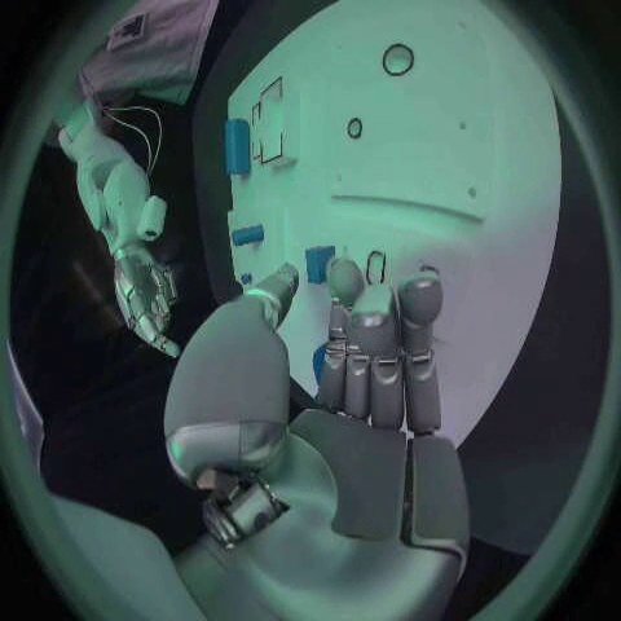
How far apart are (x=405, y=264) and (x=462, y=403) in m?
0.108

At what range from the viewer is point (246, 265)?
0.256m

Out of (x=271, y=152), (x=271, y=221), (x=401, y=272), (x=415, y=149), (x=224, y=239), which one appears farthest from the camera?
(x=224, y=239)

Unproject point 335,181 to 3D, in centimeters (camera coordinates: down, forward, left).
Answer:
(-8.2, 12.4, -1.8)

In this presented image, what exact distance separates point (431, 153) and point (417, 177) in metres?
0.016

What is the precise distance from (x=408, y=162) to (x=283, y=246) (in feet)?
0.479

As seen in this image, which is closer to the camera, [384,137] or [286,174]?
[384,137]

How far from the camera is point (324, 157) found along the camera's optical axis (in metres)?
0.129

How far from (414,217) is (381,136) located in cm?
5.0

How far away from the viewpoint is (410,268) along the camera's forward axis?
0.351 feet

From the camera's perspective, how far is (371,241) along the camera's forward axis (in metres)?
0.122

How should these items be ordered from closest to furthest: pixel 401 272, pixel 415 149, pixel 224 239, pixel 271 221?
pixel 415 149, pixel 401 272, pixel 271 221, pixel 224 239

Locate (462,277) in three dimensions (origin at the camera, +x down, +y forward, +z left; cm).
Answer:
(-1.7, 8.6, -9.4)

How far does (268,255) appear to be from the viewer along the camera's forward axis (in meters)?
0.211

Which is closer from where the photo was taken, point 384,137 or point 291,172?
point 384,137

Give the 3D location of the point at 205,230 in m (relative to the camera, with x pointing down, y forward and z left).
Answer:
(-0.185, 0.427, 0.311)

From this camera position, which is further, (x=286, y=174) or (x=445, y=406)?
(x=286, y=174)

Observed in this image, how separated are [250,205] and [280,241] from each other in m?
0.085

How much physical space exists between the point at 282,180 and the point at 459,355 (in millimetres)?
212

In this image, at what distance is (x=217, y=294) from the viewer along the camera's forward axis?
18.71 inches

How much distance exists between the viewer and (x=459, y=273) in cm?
8.6

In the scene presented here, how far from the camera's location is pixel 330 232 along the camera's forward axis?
0.483ft

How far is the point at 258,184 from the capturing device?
7.93 inches
